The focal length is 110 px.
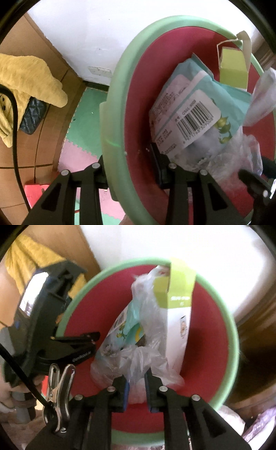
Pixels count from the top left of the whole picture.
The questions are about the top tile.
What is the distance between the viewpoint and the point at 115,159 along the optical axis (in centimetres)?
6.2

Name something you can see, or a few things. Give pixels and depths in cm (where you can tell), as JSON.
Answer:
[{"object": "yellow knitted cloth", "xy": [26, 72]}, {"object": "round plastic basin", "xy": [119, 72], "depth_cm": 7.1}, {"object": "barcode label", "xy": [198, 110], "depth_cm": 9.2}]

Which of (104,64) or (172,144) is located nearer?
(172,144)

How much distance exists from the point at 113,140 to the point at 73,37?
54.0 cm

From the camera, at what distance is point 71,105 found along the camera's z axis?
0.79m

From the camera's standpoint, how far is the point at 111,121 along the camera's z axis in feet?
0.22

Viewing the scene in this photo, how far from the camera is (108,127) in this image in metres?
0.07

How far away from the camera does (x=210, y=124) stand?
0.08m

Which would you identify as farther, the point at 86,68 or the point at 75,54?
the point at 86,68

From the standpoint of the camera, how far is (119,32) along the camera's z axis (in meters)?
0.29

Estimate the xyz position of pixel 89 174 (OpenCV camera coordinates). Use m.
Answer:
(-0.033, 0.042, 0.065)

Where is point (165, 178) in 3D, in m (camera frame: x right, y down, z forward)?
(0.023, 0.046, 0.070)

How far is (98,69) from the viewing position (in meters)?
0.57

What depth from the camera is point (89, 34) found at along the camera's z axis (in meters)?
0.31

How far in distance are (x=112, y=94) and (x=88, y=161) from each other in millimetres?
937

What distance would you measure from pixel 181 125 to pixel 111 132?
76mm

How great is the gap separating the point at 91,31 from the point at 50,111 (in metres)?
0.55

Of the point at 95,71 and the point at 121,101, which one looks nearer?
the point at 121,101
